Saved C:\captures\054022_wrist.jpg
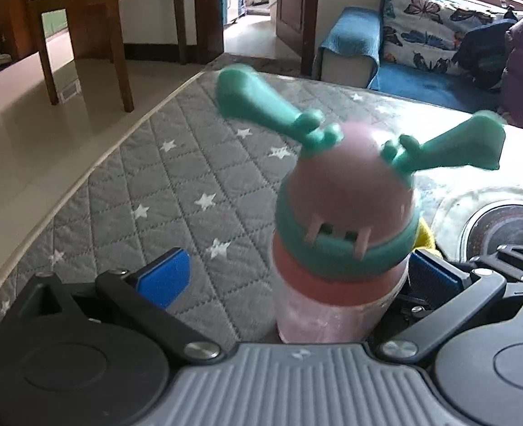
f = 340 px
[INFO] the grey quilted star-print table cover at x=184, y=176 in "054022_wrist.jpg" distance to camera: 447 mm.
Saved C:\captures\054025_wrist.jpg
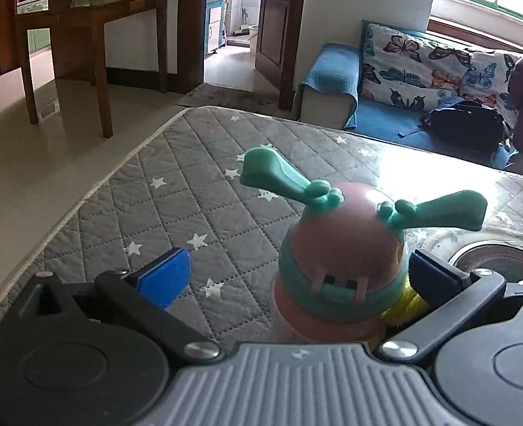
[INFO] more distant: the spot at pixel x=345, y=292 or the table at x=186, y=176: The table at x=186, y=176.
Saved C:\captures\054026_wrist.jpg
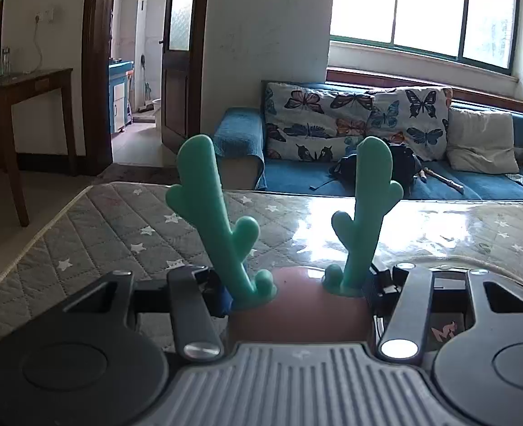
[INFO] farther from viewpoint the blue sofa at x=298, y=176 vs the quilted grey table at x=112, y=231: The blue sofa.
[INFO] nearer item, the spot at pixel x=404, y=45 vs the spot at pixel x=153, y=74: The spot at pixel x=404, y=45.
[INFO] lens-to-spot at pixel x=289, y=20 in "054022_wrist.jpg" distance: 2551 mm.
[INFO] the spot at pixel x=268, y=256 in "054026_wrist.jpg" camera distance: 500 mm.
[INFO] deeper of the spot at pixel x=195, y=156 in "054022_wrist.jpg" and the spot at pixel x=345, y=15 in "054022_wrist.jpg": The spot at pixel x=345, y=15 in "054022_wrist.jpg".
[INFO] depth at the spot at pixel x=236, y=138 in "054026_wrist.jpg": 1483 mm.
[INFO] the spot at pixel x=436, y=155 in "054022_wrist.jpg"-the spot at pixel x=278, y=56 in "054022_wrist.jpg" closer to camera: The spot at pixel x=436, y=155 in "054022_wrist.jpg".
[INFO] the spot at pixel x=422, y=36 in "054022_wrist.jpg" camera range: 1554 mm.
